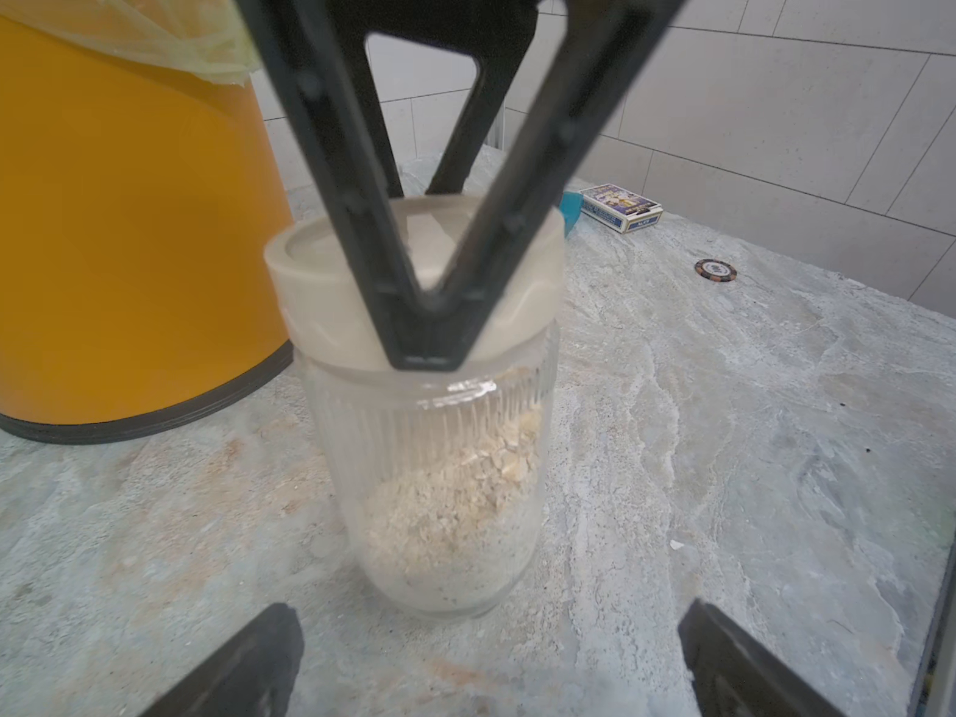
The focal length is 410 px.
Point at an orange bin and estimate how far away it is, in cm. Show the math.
Location: (106, 199)
Opposite edges: (108, 56), (108, 440)
Size in the image = 440 - 56 = 384 px
Real size ≈ 19.2 cm
Distance = focal length * real size / size in the image = 410 * 19.2 / 384 = 20.5 cm
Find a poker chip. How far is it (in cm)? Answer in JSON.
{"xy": [715, 270], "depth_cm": 42.0}
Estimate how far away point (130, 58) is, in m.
0.175
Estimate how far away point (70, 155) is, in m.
0.177
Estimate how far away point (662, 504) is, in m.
0.234
